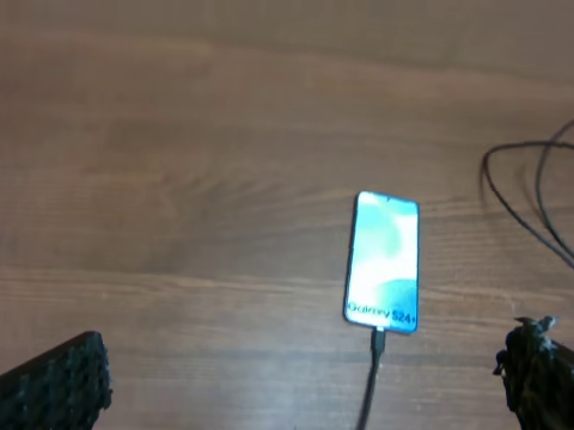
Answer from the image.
**Question:** From this vantage point, how far off is the phone @ <383, 270>?
**Answer:** Approx. 41.5 cm.

**Question:** What direction, left or right, puts the gripper in line with the phone @ <383, 270>?
**Answer:** Right.

